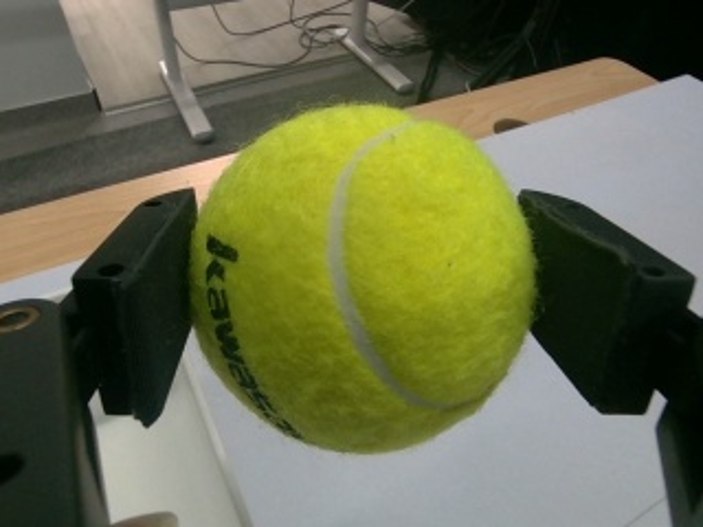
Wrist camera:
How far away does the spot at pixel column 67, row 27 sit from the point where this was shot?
approx. 136.4cm

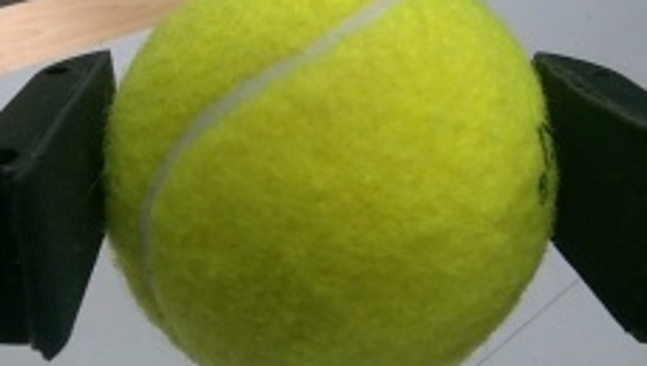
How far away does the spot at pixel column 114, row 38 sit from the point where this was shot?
approx. 43.6cm

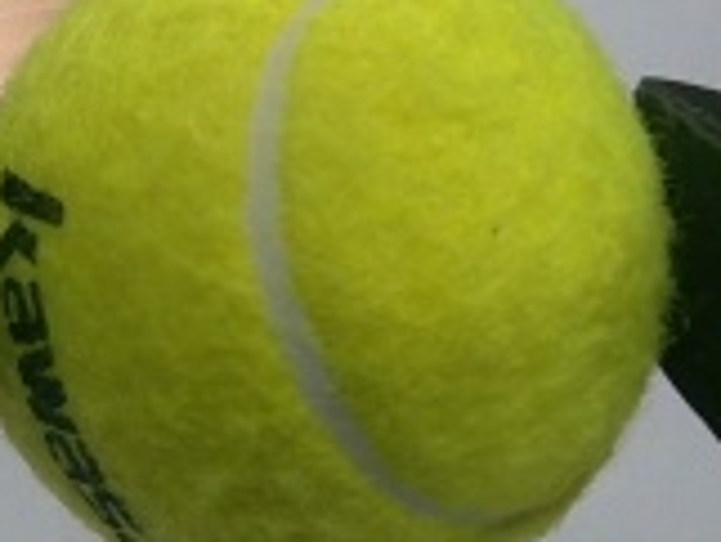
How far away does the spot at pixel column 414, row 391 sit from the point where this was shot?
approx. 7.8cm

